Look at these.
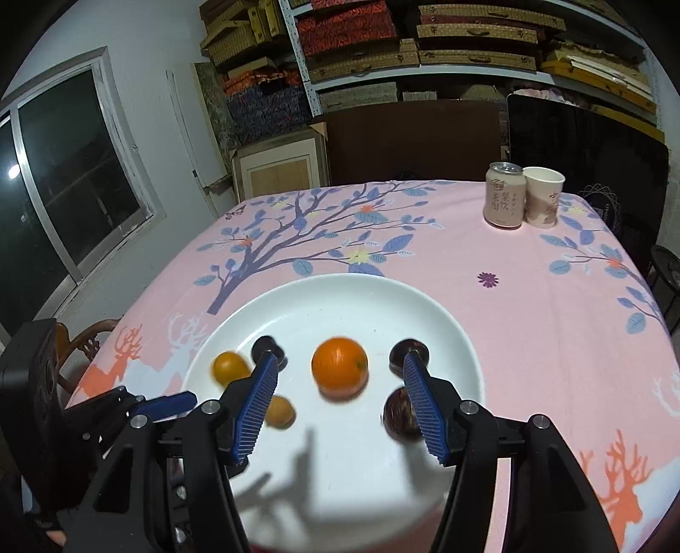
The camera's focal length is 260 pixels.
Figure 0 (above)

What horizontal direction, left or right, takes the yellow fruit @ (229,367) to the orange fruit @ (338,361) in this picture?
right
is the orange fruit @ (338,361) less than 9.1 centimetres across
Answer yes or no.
Yes
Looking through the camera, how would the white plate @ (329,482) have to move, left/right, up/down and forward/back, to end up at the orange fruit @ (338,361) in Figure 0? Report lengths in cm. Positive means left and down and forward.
[-0.7, -8.8, 3.3]
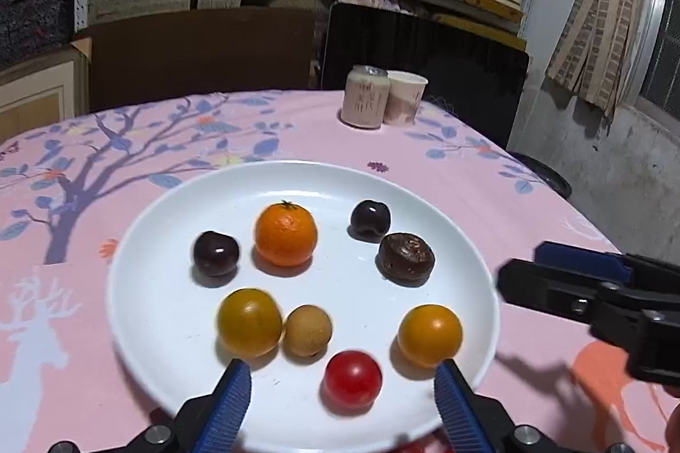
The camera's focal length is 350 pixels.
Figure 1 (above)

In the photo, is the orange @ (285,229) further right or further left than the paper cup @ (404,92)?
left
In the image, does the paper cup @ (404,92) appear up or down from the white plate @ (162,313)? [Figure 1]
up
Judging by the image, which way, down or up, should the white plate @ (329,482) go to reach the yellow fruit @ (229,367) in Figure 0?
up
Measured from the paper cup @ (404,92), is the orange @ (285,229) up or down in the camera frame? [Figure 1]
down
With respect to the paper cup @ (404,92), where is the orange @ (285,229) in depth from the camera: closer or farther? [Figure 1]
closer
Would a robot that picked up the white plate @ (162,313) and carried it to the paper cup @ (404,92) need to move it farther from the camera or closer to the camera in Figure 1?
farther
